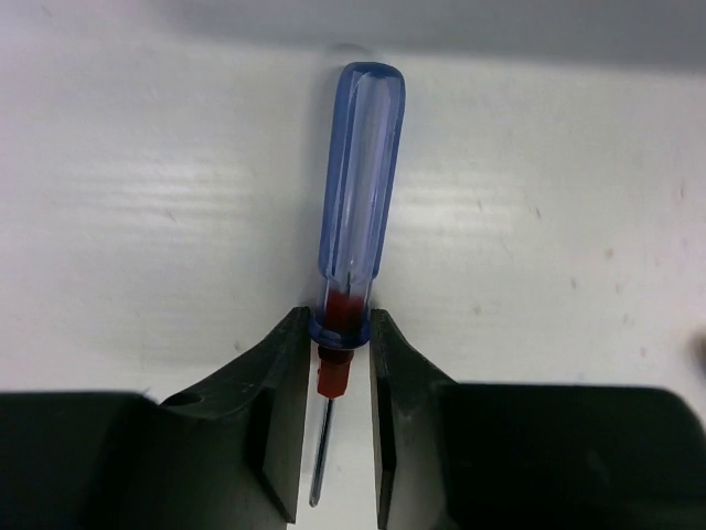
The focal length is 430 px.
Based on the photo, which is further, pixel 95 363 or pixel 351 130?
pixel 95 363

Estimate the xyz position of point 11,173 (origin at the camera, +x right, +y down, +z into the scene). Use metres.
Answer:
(-0.096, -0.027, 0.118)

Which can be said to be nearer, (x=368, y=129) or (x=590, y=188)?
(x=368, y=129)

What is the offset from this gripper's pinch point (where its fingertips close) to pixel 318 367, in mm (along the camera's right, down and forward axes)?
(-8, 18, 5)

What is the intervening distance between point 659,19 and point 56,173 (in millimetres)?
172

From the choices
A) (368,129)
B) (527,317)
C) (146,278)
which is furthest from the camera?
(527,317)

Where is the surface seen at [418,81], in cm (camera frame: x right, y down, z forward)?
(1.7, -5.2, 11.8)

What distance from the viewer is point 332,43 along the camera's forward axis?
0.112 meters

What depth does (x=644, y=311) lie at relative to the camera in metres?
0.160

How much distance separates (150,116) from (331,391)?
0.099 meters

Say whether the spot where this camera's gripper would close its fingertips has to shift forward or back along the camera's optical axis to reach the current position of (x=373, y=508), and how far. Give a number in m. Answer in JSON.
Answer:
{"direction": "forward", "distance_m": 0.045}

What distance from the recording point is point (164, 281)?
0.136 m

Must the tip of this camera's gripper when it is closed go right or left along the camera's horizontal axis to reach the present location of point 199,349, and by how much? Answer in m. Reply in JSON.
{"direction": "left", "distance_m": 0.048}

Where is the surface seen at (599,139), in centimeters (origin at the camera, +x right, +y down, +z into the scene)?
(7.4, -4.0, 13.0)

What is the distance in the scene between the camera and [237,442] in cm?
6.1

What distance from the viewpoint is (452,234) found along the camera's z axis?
0.139 metres

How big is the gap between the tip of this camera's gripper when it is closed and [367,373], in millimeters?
27

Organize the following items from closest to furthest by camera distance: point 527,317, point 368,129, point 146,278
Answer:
point 368,129 → point 146,278 → point 527,317

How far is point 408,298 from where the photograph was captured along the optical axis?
0.486 feet

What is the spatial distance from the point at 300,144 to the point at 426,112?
3.7 cm

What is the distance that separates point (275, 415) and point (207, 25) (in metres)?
0.096

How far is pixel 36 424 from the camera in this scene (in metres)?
0.032

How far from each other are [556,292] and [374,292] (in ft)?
0.215

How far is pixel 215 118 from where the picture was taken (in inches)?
4.62

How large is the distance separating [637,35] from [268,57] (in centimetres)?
10.2

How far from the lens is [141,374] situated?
151mm

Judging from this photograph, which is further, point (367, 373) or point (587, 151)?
point (367, 373)
